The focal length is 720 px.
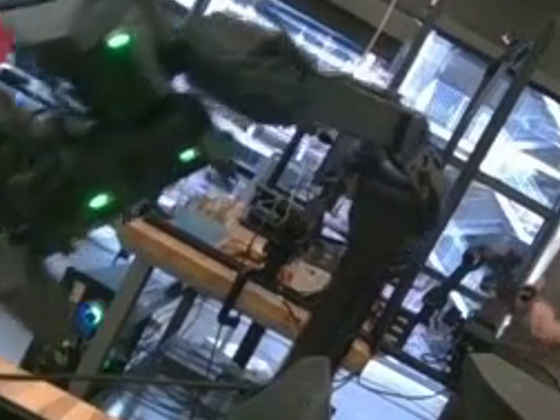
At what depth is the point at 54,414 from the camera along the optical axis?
799 mm

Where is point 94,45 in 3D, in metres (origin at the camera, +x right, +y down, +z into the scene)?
(-0.092, -0.082, 0.378)

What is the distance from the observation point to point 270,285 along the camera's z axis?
192.6cm

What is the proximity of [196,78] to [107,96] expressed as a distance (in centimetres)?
5.5

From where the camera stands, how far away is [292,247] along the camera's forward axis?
2.090 m

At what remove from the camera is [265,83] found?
45.3 cm

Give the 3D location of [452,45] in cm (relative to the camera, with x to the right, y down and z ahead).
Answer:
(108.7, -102.5, 451.9)

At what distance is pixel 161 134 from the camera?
0.431 m

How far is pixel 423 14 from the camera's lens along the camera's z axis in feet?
14.975

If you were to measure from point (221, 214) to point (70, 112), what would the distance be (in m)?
1.865

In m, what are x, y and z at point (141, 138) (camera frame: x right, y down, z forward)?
(-0.079, -0.040, 0.428)

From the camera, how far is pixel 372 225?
25.56 inches

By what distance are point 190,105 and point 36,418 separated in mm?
468

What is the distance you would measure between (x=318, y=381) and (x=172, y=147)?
1.151 feet

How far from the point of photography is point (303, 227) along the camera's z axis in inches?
81.44

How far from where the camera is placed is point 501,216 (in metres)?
4.599

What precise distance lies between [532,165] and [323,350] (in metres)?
4.254
